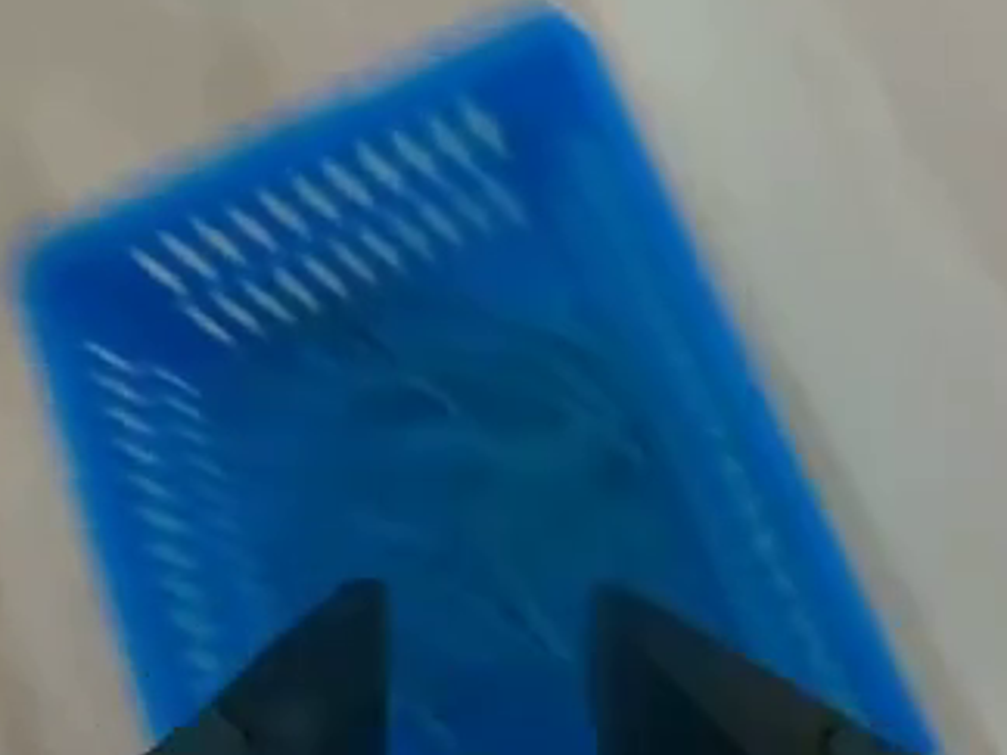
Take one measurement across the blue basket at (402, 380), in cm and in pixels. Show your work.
Actual size: about 11.2 cm
Edge pixels: (142, 693), (759, 393)
Apparent size = sqrt((759 - 142)^2 + (693 - 393)^2) = 686 px
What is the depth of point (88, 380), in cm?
18.8
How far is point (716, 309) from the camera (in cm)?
16.3
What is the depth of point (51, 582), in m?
0.237
